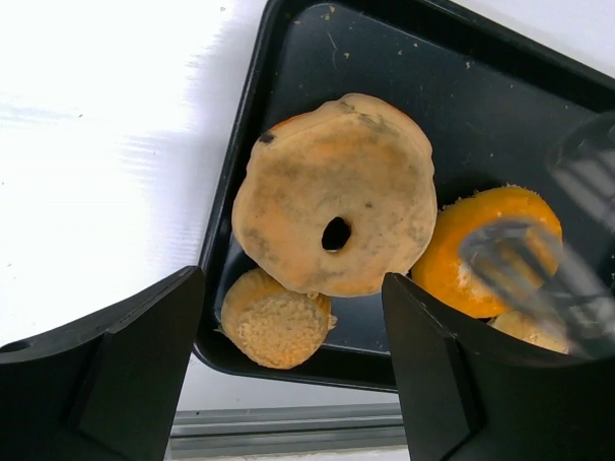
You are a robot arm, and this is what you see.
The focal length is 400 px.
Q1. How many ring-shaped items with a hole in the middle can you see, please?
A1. Just one.

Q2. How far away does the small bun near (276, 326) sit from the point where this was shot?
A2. Approximately 230 millimeters.

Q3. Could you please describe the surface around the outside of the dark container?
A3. It is a white, slightly scuffed surface.

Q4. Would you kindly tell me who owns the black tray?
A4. Sorry, the photo can't show that.

